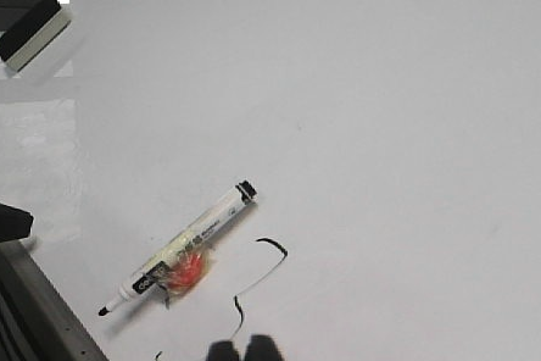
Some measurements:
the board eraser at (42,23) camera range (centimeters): 81.1
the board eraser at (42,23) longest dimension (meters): 0.110
